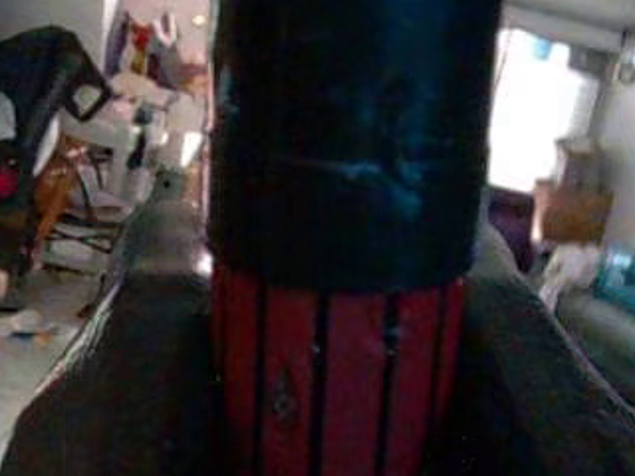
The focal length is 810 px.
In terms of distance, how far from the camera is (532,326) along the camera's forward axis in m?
0.07

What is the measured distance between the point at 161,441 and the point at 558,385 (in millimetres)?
29

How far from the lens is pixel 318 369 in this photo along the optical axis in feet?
0.21

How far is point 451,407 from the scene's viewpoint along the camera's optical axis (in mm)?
67

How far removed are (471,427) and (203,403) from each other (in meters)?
0.02

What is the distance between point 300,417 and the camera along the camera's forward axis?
0.06 m

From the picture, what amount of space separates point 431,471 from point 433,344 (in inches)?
0.45

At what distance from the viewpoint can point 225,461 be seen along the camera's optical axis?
66mm

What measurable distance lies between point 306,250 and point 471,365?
0.02 meters

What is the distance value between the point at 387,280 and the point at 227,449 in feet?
0.06

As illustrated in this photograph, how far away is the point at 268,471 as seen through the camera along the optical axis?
0.215ft

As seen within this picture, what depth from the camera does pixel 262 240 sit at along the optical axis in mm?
60

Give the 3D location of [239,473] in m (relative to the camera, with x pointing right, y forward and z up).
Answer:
(-0.006, 0.066, -0.019)

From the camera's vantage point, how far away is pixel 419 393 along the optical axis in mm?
65

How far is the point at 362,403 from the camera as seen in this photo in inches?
2.52

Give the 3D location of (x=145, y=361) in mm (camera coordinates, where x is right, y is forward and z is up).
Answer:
(-13, 61, -9)

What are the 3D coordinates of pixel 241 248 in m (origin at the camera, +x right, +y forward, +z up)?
(-0.006, 0.061, -0.001)
